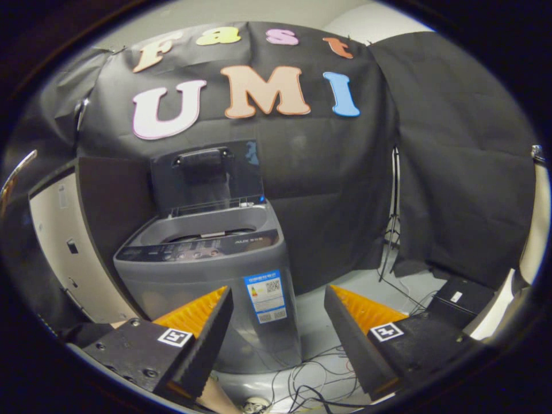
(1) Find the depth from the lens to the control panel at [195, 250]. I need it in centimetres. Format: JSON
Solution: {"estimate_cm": 28}
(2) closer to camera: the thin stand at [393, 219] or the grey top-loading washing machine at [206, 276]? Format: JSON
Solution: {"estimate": "grey top-loading washing machine"}
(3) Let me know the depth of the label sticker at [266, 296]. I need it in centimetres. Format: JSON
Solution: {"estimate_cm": 29}
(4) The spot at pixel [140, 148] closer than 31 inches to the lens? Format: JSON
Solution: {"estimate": true}
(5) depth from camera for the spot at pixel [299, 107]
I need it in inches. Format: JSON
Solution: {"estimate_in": 24}
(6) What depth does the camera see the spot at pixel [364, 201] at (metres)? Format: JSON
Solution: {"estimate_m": 0.84}
